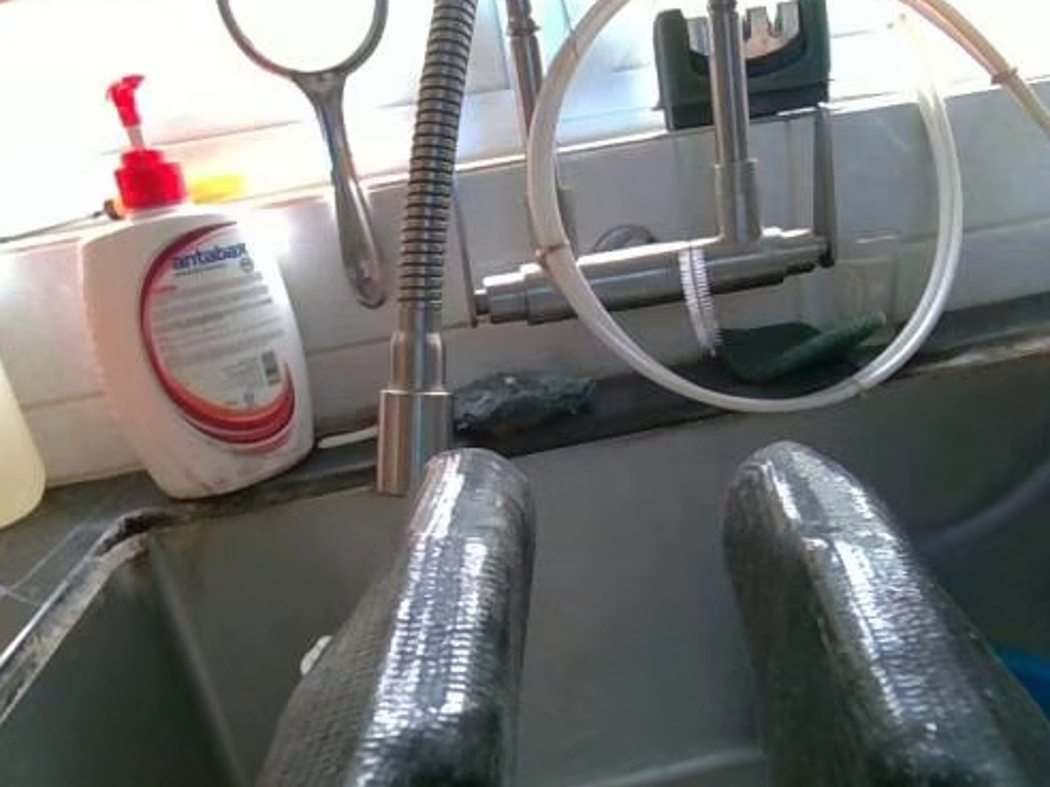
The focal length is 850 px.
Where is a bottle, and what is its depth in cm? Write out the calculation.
Location: (199, 350)
Opposite edges: (121, 81), (237, 487)
Span in pixels = √((237 - 121)² + (487 - 81)²) = 422 px
True span ≈ 19.3 cm
Distance from the camera = focal length × true span / span in pixels = 850 × 19.3 / 422 = 38.9 cm
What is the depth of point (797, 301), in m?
0.473
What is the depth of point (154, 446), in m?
0.405
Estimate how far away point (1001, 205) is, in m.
0.491
